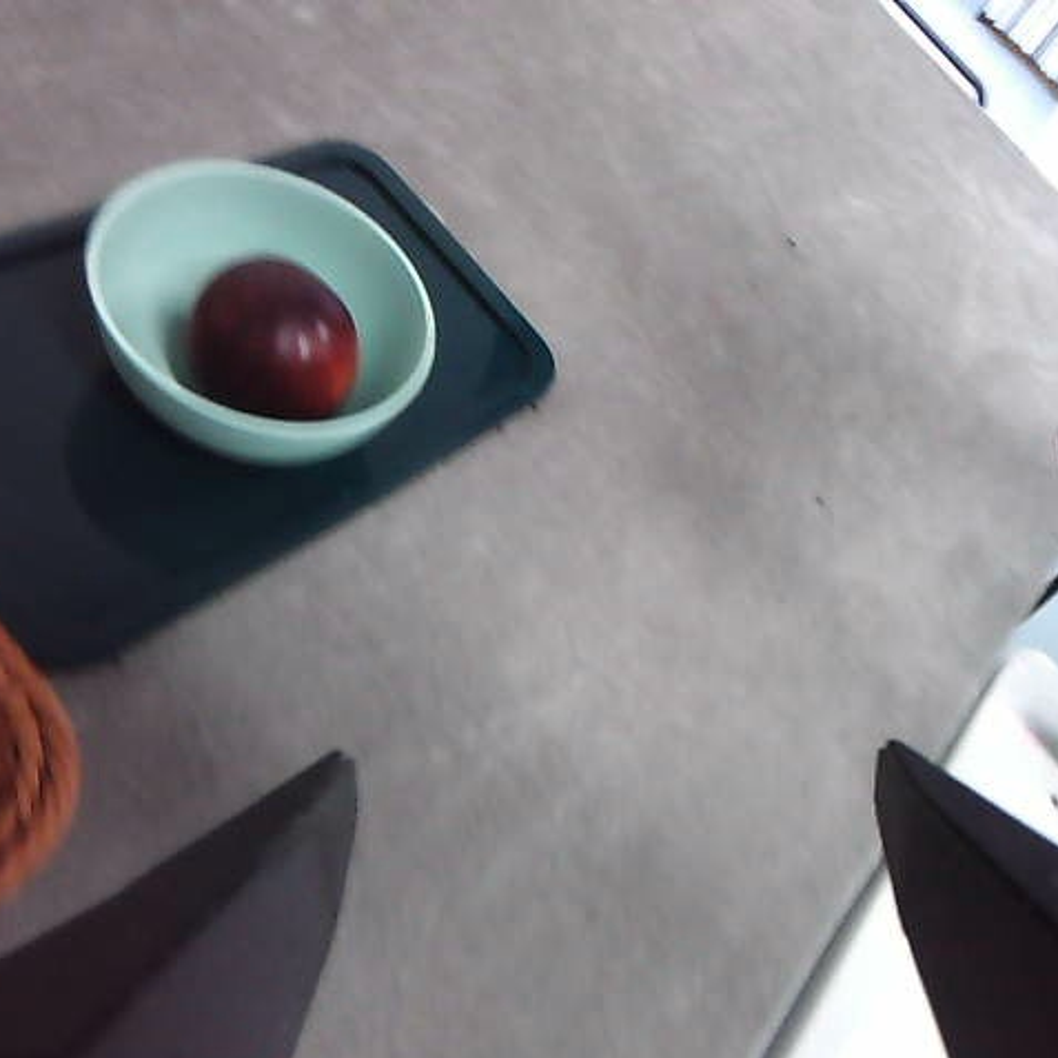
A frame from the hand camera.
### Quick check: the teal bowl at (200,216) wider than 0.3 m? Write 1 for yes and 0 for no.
0

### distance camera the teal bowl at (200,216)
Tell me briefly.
From where the picture was taken, the teal bowl at (200,216) is about 0.397 m away.

